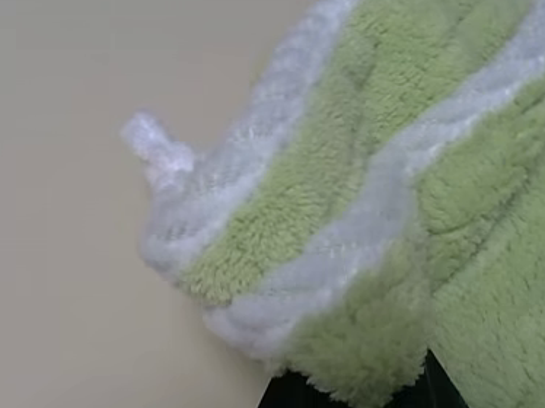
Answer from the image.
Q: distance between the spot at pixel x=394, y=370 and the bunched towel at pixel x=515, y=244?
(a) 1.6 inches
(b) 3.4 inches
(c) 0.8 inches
(a)
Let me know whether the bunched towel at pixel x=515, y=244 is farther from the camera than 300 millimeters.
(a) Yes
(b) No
(b)
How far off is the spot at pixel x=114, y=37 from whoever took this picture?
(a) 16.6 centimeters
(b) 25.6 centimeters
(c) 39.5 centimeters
(b)
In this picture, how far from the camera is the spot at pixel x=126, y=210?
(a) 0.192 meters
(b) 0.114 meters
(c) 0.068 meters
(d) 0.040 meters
(a)
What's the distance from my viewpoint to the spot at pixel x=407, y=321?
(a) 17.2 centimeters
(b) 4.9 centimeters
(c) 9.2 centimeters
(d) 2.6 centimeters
(c)
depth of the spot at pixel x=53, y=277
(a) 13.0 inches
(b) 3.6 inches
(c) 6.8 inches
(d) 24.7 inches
(c)
